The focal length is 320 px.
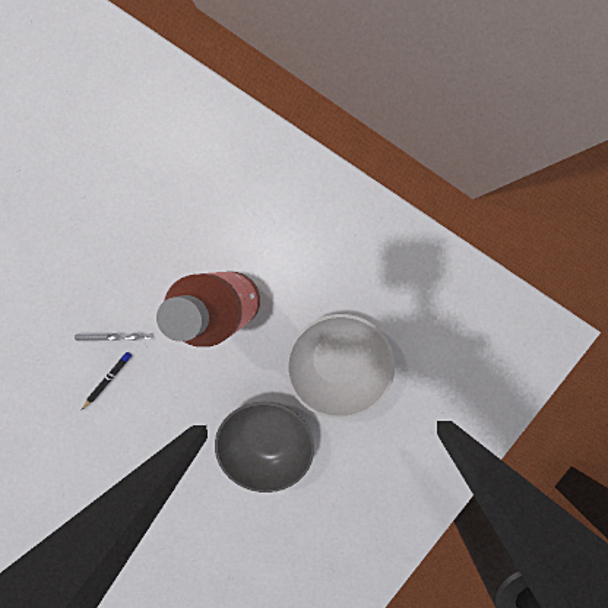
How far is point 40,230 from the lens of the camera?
347 millimetres

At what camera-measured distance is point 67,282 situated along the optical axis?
35.1cm

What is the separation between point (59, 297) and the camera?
13.94 inches

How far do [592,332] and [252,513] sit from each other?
431 mm

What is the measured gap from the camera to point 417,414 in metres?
0.338

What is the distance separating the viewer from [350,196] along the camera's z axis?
0.317m

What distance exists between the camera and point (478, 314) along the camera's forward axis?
0.320 metres

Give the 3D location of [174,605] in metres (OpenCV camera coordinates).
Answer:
(-0.160, 0.378, 0.394)

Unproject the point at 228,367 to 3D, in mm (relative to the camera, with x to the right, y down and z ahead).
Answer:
(-79, 70, 349)

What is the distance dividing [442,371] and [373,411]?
8.6 cm

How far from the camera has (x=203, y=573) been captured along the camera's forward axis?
385 millimetres

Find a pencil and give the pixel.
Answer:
(107, 379)

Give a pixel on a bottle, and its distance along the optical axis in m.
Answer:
(208, 307), 0.235 m

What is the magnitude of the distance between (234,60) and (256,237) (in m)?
0.997

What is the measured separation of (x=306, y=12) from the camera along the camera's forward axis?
0.734 m

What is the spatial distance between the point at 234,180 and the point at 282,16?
2.400ft

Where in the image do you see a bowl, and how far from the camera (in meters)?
(339, 366), 0.335 meters
